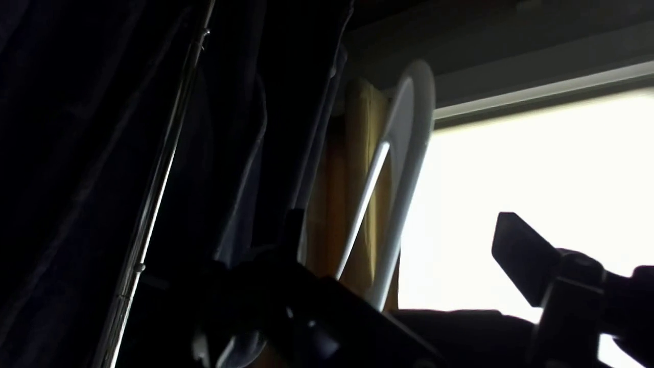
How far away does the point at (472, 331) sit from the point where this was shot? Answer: About 8.9 centimetres
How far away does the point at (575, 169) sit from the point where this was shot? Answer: About 99.6 centimetres
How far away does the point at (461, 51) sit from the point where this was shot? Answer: About 121.0 centimetres
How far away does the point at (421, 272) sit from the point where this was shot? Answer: About 115.0 centimetres
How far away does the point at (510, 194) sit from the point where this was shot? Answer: About 107.1 centimetres
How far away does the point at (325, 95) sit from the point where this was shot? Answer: About 72.7 centimetres
